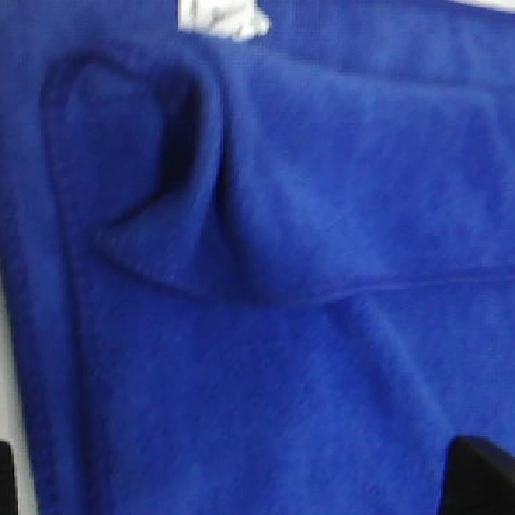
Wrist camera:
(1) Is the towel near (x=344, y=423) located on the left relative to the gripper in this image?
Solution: no
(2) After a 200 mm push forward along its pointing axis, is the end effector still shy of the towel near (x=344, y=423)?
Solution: no
